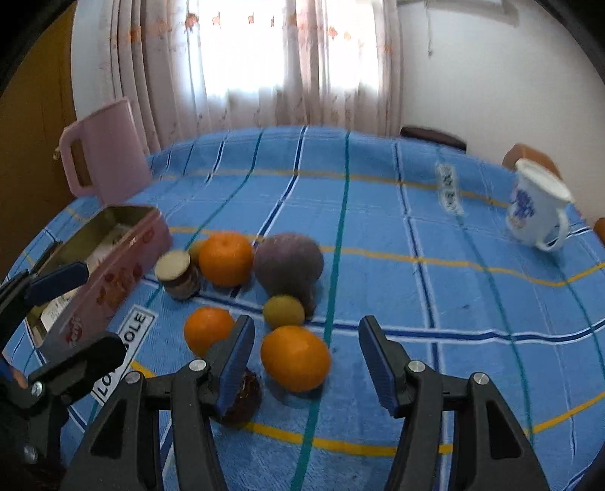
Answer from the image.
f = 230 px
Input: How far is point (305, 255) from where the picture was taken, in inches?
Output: ~6.0 in
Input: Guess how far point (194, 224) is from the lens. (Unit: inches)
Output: ~10.3 in
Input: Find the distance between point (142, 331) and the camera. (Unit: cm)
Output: ~15.0 cm
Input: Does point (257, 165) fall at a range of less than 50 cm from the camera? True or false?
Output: true
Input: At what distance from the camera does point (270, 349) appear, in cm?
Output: ~11.9 cm
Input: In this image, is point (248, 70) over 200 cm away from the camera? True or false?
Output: false
